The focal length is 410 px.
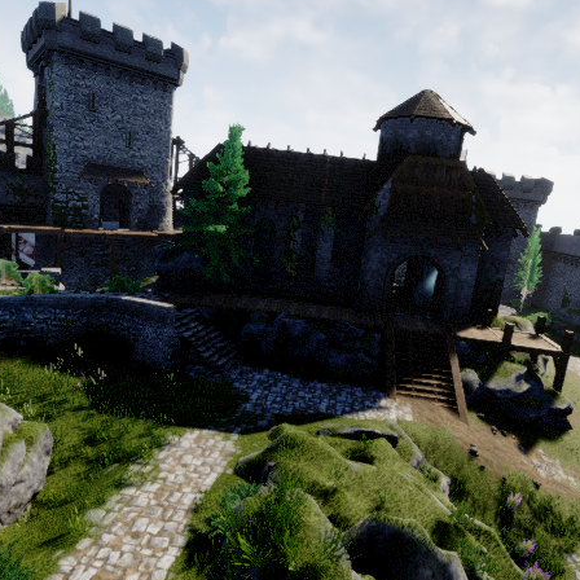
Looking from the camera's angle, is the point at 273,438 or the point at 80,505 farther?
the point at 273,438

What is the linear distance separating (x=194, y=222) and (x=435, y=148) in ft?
50.0

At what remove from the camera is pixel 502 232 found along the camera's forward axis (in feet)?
81.5

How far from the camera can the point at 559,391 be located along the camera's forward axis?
67.8ft

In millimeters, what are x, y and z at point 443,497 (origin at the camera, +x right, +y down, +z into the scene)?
(4385, 5872, 11669)

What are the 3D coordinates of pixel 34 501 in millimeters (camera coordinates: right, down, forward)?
(-5969, 4954, 10316)

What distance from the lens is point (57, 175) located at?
3572cm

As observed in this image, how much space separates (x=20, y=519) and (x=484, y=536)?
11114 millimetres

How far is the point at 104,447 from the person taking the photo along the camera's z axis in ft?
42.4

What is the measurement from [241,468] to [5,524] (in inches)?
209

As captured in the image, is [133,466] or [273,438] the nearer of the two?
[133,466]

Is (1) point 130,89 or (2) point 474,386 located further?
(1) point 130,89

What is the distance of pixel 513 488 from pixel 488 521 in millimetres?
2139

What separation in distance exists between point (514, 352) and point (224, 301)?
1692 cm

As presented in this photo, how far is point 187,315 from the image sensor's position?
67.3 feet

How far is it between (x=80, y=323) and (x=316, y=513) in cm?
1472

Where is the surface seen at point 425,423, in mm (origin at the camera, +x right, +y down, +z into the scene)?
(5383, 5257, 16191)

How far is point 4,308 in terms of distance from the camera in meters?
17.8

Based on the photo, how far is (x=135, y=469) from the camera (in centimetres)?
1163

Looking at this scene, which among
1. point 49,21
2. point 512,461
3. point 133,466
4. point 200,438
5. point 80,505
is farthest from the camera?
point 49,21

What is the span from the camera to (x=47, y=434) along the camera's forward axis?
10922 millimetres

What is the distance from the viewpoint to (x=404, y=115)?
81.0 feet

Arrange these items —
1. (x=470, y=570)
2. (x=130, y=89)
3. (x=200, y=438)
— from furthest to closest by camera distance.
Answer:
(x=130, y=89)
(x=200, y=438)
(x=470, y=570)
